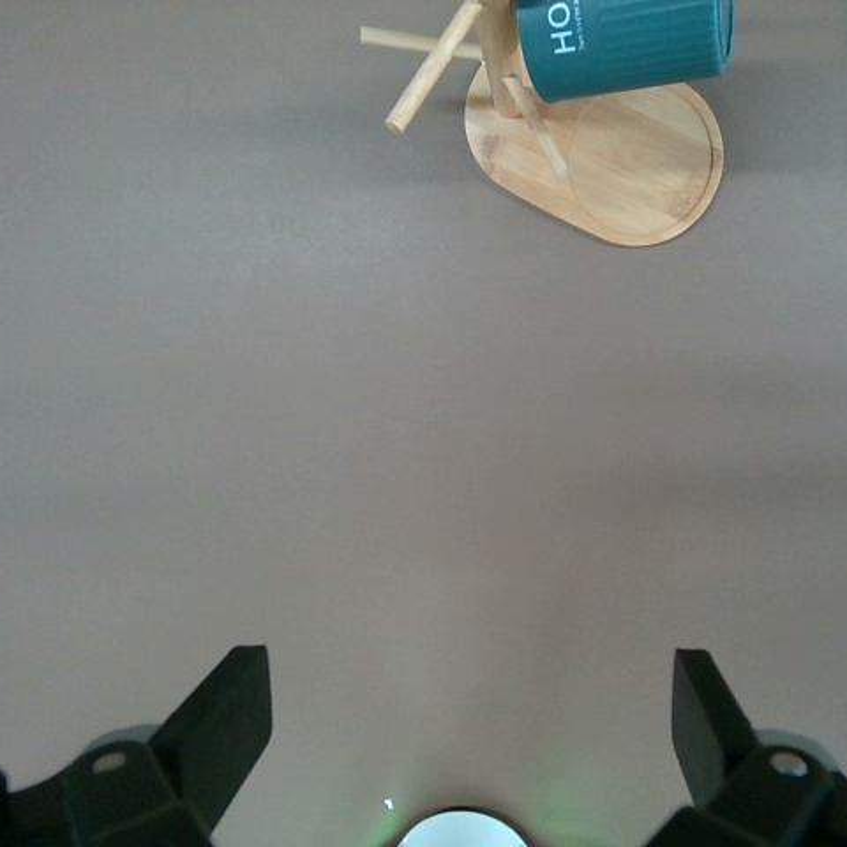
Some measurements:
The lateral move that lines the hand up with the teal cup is 47 millimeters right.
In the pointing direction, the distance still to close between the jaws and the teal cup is 198 millimeters.
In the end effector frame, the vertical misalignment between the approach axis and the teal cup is 237 millimeters up.
